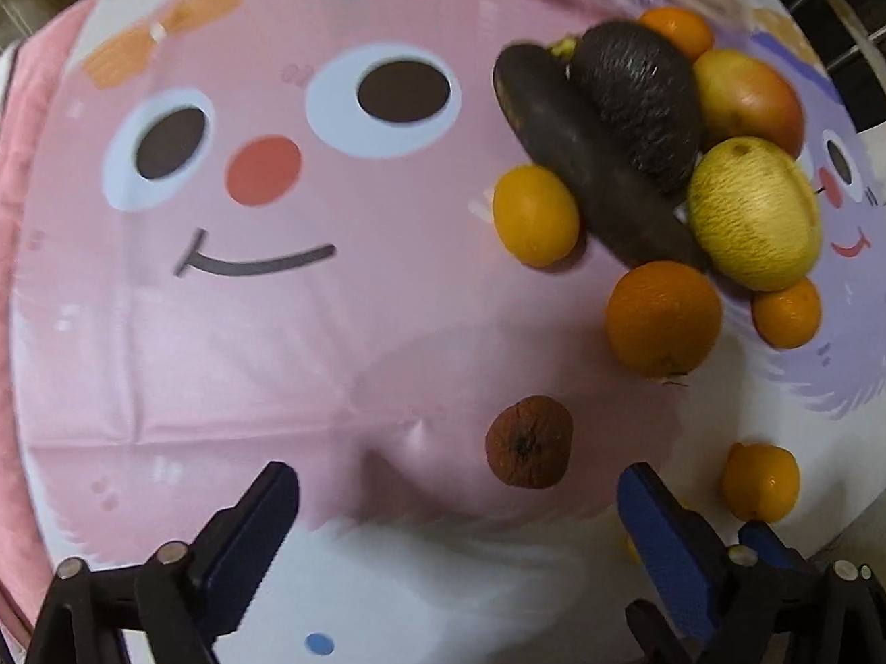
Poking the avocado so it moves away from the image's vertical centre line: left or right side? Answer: Left
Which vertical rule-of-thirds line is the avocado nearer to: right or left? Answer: Right
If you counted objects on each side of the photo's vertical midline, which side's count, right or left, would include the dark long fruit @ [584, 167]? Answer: Right
